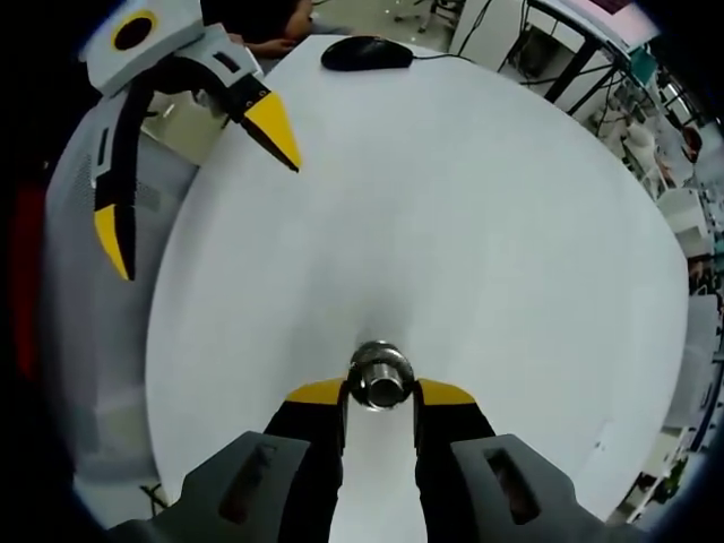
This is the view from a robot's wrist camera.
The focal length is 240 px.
How much distance separates the camera from the large washer seen at column 379, row 381?
Answer: About 10.6cm.
What distance separates the spot at pixel column 200, row 338 from the camera?
Answer: About 17.1cm.
Measure the spot at pixel column 359, row 194 to the large washer seen at column 379, row 381, straight line.
Answer: About 14.5cm.
Estimate the distance from the camera to the spot at pixel column 266, row 177.
Answer: About 19.2cm.
Find the depth of the spot at pixel column 308, row 167.
Answer: About 19.3cm.
How far apart are the spot at pixel column 242, row 386 and the spot at pixel column 205, row 278 in real space, point to point?
Answer: About 10.0cm.
Which object, the spot at pixel column 205, row 278 or the spot at pixel column 388, row 382, has more distance to the camera?
Answer: The spot at pixel column 205, row 278.
